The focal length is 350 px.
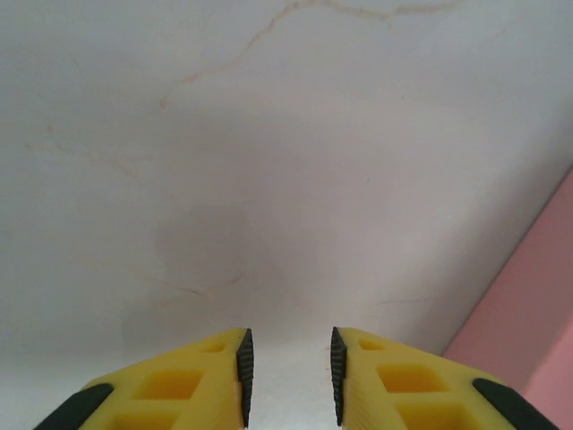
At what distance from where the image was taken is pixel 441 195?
14.2 cm

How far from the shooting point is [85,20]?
115 millimetres

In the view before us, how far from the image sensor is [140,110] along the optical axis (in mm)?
118

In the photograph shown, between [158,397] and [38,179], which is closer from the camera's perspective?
[158,397]

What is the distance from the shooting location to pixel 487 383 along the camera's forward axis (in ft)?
0.205

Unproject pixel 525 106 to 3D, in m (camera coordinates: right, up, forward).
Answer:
(0.106, 0.048, 0.154)

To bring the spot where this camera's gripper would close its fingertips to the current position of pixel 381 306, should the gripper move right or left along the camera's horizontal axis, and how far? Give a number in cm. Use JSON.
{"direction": "right", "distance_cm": 3.4}

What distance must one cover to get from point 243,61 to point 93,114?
0.054 m

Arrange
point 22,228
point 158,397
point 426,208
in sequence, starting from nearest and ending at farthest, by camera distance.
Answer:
1. point 158,397
2. point 22,228
3. point 426,208

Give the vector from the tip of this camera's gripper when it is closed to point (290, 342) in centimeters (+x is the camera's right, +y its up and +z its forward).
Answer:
(0.0, -1.0, 3.1)

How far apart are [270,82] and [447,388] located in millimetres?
109

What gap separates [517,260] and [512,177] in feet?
0.116

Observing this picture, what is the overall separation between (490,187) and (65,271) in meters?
0.162

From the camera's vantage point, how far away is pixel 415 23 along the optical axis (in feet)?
0.473

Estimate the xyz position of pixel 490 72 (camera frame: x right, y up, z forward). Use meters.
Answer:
(0.088, 0.062, 0.151)

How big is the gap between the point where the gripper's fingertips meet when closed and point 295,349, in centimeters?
3.4

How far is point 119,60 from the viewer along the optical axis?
117 millimetres

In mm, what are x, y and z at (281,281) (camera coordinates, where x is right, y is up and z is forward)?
(-2, -24, 125)

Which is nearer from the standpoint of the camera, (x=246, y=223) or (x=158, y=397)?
(x=158, y=397)

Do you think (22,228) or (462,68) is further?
(462,68)

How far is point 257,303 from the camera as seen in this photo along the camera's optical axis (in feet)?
0.402

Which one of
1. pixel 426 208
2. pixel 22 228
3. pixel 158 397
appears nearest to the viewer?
pixel 158 397

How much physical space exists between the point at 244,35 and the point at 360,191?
0.234 ft

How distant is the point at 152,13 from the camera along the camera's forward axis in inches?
4.74

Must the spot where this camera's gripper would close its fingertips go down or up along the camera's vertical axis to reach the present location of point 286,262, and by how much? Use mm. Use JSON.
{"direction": "up", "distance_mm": 18}

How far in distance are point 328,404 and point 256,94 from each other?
0.377 ft

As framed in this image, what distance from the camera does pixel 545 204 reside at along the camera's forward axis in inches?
6.06
